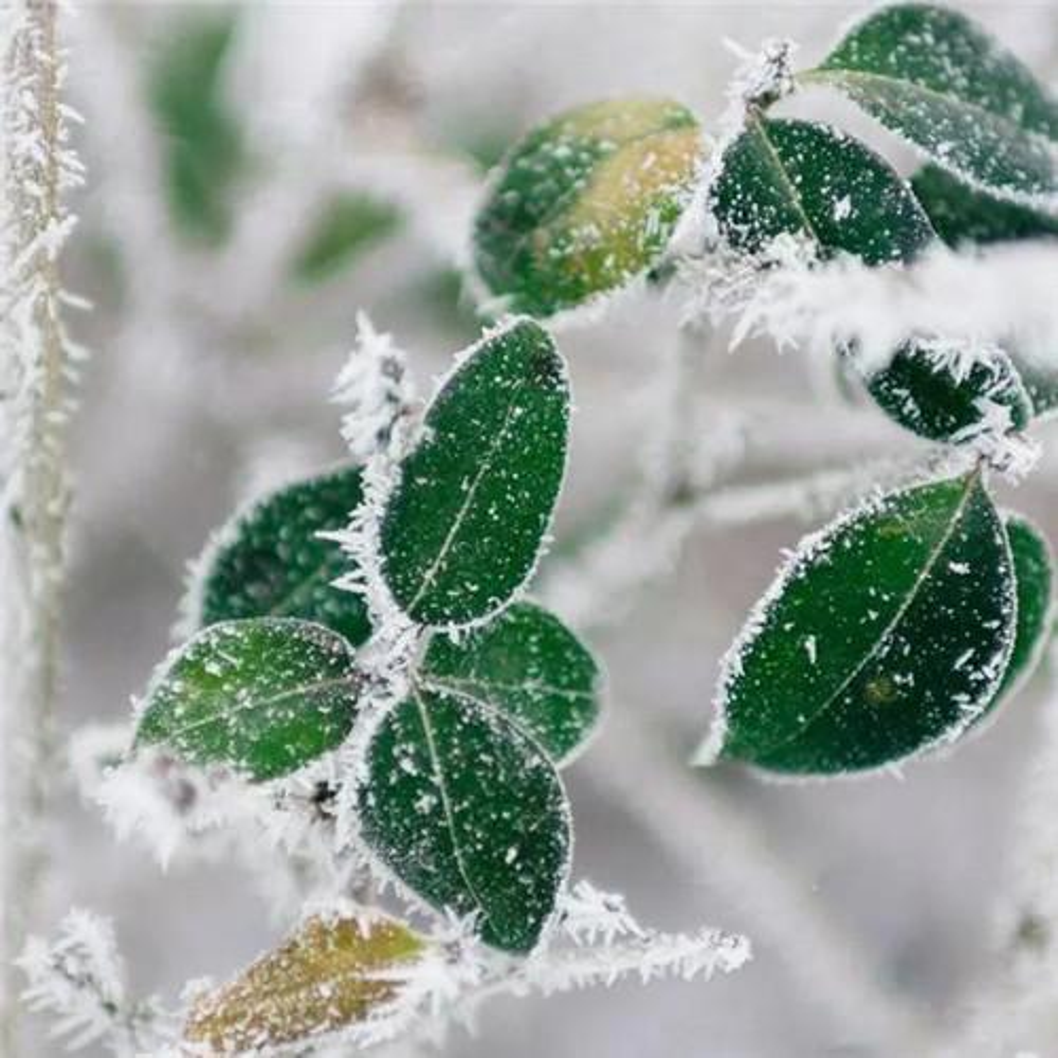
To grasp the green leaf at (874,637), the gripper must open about 26 millimeters.
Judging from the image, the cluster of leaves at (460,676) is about 73 millimeters long.
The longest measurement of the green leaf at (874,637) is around 38 millimeters.
